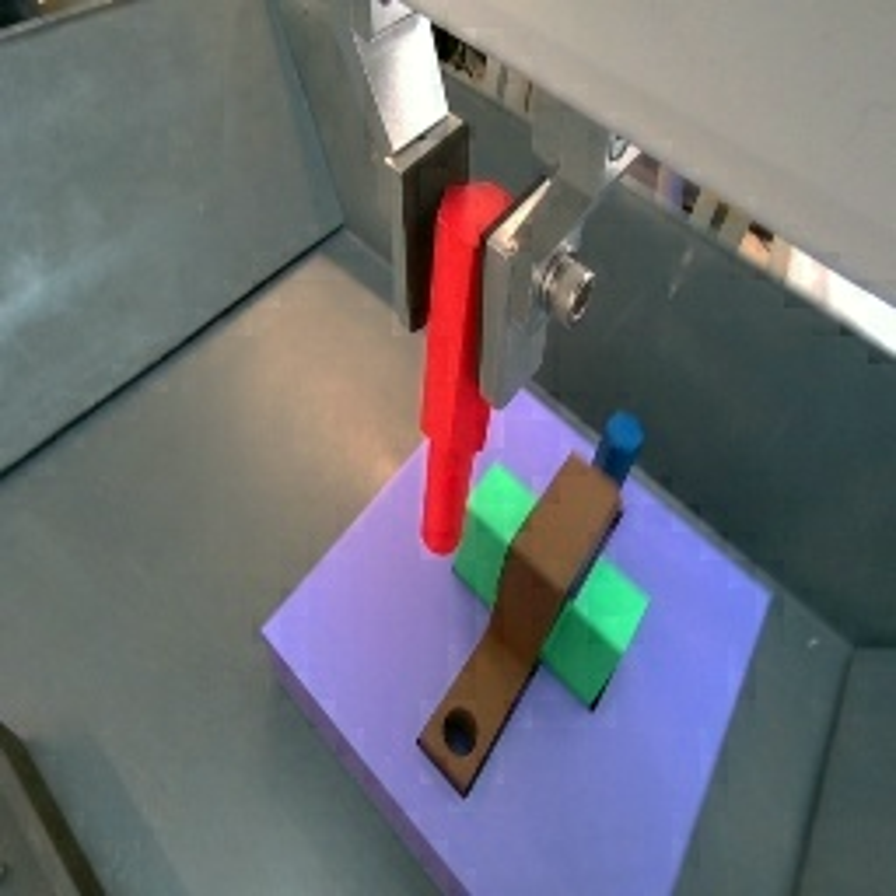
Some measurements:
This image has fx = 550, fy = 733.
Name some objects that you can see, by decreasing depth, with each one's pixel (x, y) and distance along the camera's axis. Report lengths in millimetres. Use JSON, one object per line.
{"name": "blue peg", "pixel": [621, 446], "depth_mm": 319}
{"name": "purple board", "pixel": [572, 799], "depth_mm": 285}
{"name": "green block", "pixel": [589, 638], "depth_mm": 280}
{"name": "brown bracket", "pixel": [572, 519], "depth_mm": 271}

